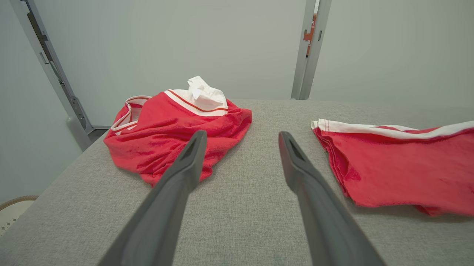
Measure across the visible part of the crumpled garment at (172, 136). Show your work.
Actual size: about 17.6 cm
Opposite edges: (143, 180), (207, 84)
Size in the image = sqrt((207 - 143)^2 + (180 - 84)^2) = 115 px
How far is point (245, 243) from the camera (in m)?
0.17
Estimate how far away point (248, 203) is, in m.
0.21
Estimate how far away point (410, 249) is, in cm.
16.5
